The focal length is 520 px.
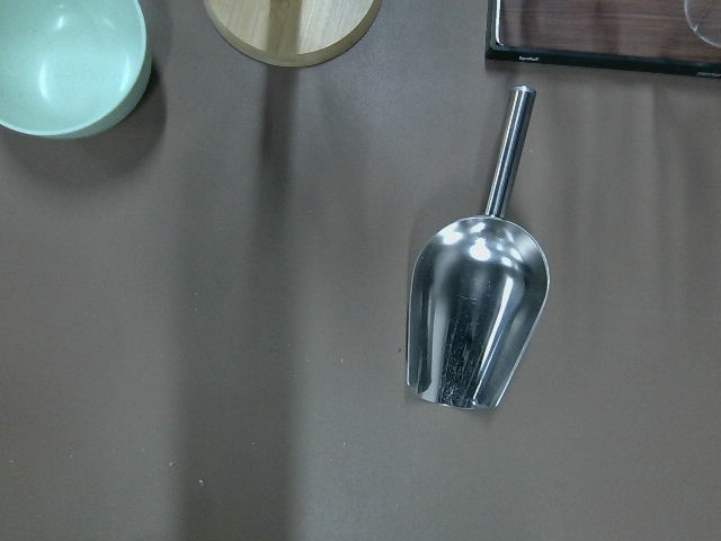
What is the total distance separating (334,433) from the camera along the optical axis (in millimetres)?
404

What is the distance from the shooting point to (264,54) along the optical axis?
1.360ft

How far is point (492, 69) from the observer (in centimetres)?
42.3

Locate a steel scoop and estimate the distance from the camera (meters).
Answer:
(479, 310), 0.382 meters

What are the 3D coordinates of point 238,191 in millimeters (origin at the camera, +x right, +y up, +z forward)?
(-99, 62, 415)

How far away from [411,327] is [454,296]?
4.1 cm

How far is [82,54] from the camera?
411 millimetres

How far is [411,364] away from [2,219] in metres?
0.34

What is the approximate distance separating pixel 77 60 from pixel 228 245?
0.619 feet

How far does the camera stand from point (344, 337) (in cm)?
40.9

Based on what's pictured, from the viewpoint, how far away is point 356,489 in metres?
0.40

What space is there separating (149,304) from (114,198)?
89 mm

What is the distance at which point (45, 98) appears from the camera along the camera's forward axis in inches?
15.88

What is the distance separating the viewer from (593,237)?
41.5 cm

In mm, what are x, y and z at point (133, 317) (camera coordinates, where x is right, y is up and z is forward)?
(-179, -38, 407)
